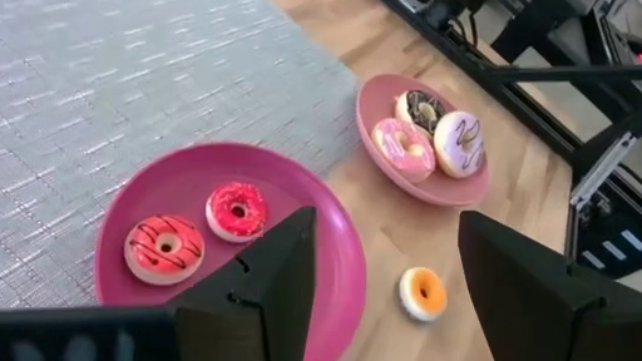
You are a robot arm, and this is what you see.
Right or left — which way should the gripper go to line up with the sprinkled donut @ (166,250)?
left
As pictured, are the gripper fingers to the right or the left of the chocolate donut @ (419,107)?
left
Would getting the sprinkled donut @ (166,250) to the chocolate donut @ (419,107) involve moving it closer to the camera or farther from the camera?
farther
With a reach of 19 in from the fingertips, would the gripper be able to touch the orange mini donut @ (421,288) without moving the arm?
yep
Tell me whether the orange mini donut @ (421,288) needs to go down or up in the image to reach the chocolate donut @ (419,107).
up
